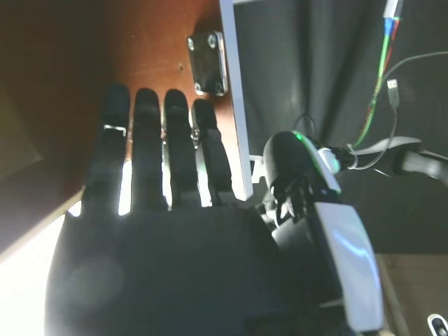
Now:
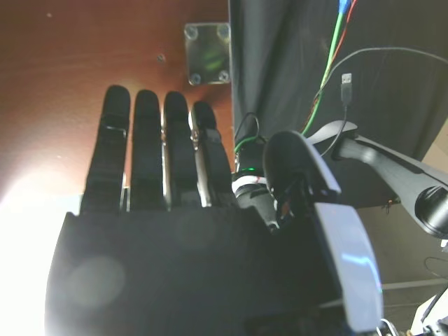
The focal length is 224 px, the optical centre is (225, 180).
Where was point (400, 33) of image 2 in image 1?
out of view
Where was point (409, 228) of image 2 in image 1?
out of view
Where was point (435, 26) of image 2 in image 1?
out of view
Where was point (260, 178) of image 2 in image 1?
hidden
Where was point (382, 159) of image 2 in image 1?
[445, 170]
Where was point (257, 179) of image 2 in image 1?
hidden
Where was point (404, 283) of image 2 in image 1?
out of view
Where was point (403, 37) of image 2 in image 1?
out of view
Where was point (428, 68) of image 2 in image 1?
out of view
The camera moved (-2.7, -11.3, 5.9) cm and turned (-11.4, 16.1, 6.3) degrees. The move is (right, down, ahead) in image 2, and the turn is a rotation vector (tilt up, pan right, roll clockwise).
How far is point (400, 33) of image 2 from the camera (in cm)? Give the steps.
Same point in image 1: out of view, so can't triangulate
Estimated depth: about 77.2 cm
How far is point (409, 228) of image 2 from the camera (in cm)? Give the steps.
Same point in image 1: out of view, so can't triangulate
Estimated depth: about 185.3 cm
